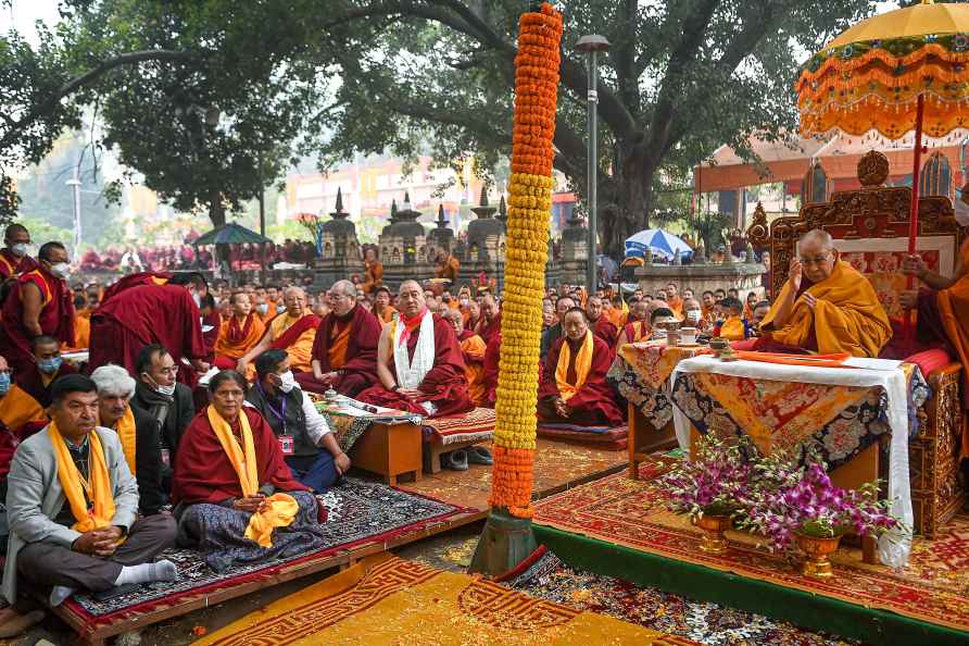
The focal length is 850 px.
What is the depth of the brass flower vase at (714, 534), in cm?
470.3
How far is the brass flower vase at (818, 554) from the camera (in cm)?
431.6
